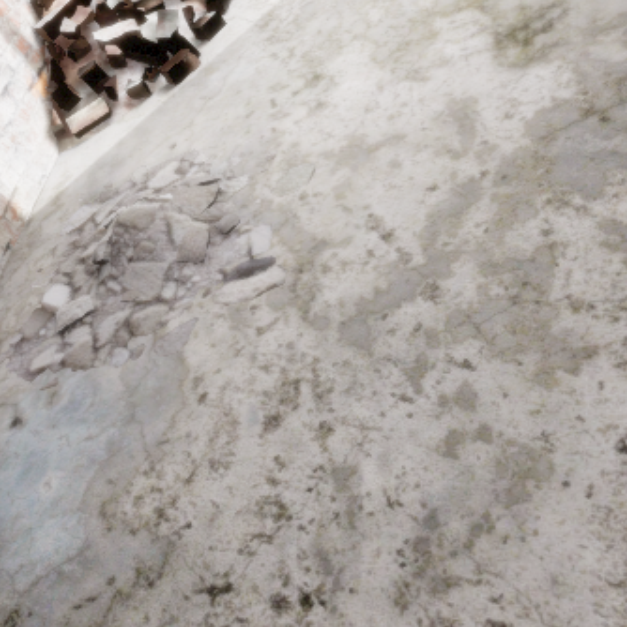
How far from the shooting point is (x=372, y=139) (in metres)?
2.71

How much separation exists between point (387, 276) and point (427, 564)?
1039 mm

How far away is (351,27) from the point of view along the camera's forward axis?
348cm

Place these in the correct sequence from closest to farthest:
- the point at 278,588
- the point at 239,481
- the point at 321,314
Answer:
the point at 278,588
the point at 239,481
the point at 321,314

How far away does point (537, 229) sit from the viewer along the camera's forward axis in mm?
1942

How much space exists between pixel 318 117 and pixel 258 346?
135cm

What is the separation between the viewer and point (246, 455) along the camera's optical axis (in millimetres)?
1920

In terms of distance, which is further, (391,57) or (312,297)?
(391,57)

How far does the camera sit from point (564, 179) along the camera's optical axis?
203cm

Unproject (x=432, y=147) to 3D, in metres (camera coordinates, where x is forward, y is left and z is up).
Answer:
(2.48, -0.50, 0.65)

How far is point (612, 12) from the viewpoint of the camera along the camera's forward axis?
8.19 ft

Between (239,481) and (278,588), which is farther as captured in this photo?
(239,481)

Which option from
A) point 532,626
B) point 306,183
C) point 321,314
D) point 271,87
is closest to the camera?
point 532,626

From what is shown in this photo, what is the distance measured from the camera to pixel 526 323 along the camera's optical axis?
68.1 inches

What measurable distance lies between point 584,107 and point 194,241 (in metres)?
1.64

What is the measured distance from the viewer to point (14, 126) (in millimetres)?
3966

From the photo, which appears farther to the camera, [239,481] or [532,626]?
[239,481]

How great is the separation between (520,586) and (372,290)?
3.74ft

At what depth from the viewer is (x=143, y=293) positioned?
2756 millimetres

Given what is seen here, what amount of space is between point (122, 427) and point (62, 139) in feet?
8.50

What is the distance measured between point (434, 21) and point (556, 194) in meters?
1.52

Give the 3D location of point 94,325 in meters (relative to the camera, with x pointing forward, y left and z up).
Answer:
(2.78, 0.92, -0.08)

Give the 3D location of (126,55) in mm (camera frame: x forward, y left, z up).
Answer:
(4253, 1125, 1581)
